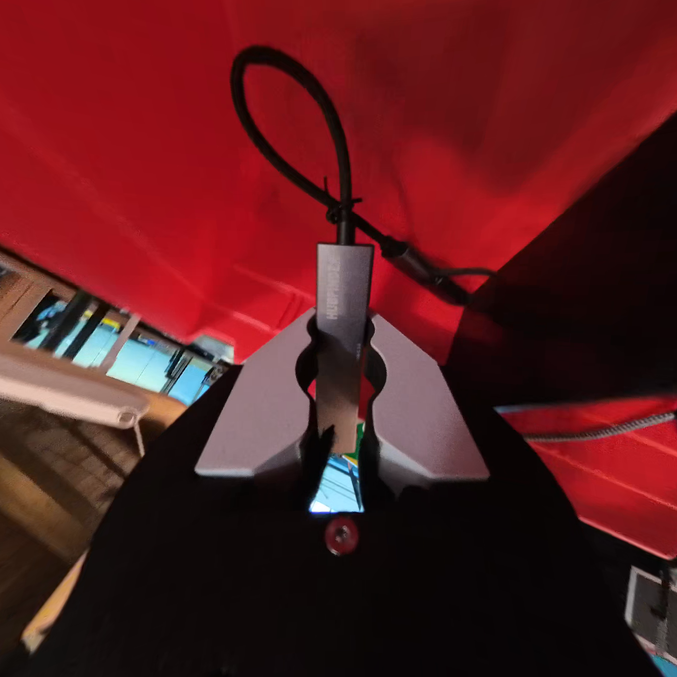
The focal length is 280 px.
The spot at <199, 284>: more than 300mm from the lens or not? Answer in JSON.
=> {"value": false}
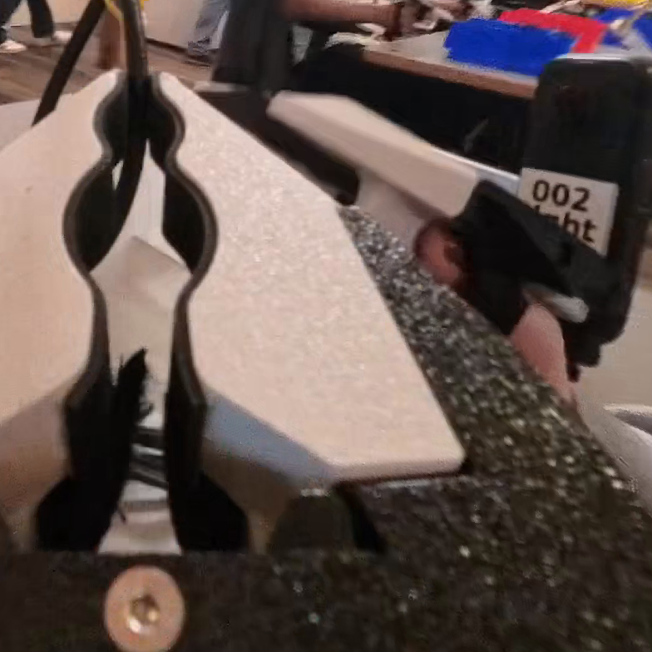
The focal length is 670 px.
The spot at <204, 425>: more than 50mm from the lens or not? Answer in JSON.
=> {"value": true}
